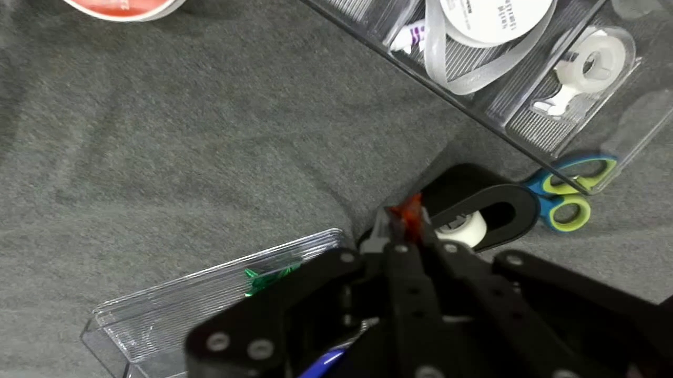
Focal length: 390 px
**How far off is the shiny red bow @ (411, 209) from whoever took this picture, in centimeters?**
The camera is 16.1 cm from the shiny red bow @ (411, 209).

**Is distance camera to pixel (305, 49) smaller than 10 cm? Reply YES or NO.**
NO

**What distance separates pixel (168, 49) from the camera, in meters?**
About 0.280 m.

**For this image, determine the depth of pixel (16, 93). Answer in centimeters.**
I'd say 27.8 cm.

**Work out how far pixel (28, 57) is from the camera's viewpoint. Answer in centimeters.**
Close to 26.9 cm.

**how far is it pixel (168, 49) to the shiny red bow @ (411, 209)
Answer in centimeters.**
It comes to 22.3 cm.

